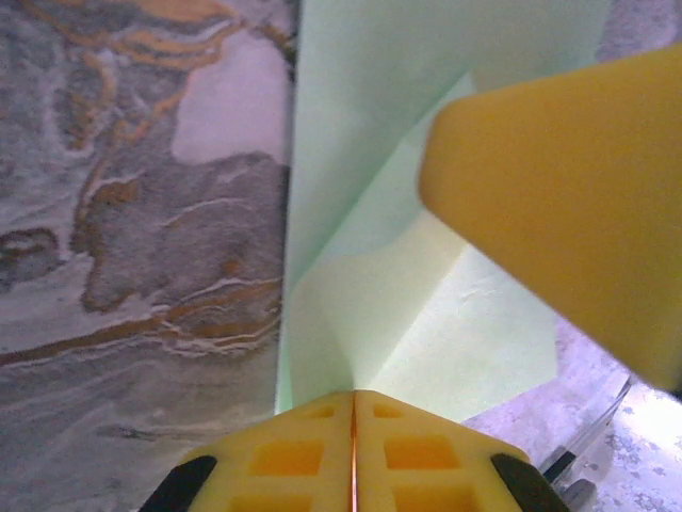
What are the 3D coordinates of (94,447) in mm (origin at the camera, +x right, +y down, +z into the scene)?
(-40, 30, 66)

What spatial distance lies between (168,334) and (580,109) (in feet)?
0.21

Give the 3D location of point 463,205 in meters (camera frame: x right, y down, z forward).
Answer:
(0.017, -0.007, 0.061)

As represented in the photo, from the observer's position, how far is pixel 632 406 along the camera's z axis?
1.961 feet

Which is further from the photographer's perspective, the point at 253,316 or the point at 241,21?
the point at 253,316

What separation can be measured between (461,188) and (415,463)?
0.153 feet

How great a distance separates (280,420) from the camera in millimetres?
75

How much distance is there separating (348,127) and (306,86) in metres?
0.01

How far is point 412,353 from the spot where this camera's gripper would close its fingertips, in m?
0.03

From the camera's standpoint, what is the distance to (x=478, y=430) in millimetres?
199

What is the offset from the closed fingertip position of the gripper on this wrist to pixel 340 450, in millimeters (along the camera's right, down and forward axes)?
(-2, -5, -28)

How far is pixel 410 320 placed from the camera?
0.10m

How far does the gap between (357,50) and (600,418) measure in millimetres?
615

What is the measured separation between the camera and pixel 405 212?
8.7cm

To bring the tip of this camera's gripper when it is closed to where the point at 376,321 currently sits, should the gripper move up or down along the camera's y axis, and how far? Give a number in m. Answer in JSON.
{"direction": "up", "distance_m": 0.020}

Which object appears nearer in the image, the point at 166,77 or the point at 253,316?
the point at 166,77

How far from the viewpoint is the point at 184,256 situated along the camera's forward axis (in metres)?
0.06

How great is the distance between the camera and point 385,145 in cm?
7.6

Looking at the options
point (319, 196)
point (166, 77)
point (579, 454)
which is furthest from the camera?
point (579, 454)

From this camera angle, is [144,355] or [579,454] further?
[579,454]

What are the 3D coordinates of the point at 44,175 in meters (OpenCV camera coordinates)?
(-0.034, -0.009, 0.046)

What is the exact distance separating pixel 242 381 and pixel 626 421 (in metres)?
0.71

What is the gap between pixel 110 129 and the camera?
0.05m

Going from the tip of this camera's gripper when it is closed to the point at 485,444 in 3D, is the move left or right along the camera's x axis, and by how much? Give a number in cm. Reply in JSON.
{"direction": "right", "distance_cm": 2.1}

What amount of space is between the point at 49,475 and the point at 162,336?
0.086 feet

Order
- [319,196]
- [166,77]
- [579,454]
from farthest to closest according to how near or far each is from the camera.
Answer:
[579,454] > [319,196] > [166,77]

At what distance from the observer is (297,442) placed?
7.0 centimetres
